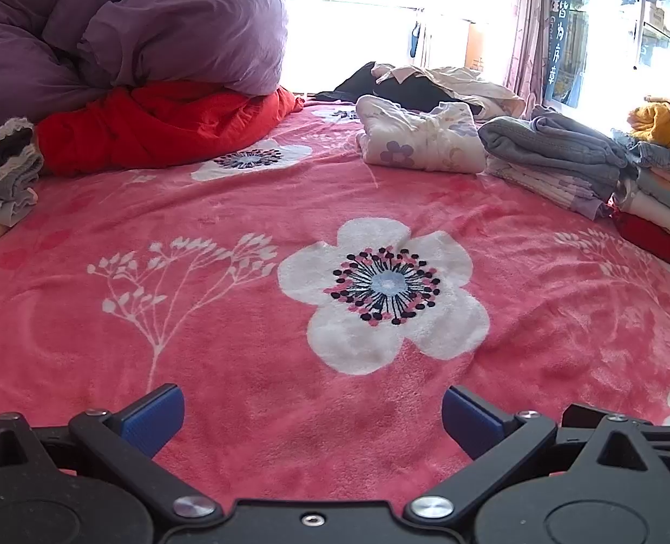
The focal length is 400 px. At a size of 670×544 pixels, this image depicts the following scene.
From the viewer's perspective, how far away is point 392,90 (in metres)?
1.123

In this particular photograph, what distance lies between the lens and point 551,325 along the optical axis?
36.8 cm

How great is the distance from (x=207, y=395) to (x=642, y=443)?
27.1cm

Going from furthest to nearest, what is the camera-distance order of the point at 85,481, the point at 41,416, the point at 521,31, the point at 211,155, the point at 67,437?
the point at 521,31
the point at 211,155
the point at 41,416
the point at 67,437
the point at 85,481

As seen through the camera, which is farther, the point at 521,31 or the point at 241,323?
the point at 521,31

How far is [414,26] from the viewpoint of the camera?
309.1 cm

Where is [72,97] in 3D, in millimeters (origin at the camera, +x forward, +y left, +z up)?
(609, 501, 350)

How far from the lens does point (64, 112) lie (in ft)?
1.924

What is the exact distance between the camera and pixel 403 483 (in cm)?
23.4

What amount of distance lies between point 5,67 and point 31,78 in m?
0.060

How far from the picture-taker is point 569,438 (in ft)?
0.277

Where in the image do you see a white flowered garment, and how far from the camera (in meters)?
(420, 136), 0.639 meters

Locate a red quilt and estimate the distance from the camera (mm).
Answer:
(140, 127), 608 mm

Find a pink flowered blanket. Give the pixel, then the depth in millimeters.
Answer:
[257, 282], 395 millimeters

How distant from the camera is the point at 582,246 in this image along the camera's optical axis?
1.636 ft

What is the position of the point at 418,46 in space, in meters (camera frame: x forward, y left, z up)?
(3.159, -0.764, 2.021)

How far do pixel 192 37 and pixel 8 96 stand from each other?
352 mm

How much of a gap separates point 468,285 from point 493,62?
7.964 feet

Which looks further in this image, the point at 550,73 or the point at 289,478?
the point at 550,73

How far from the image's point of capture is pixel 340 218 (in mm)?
501
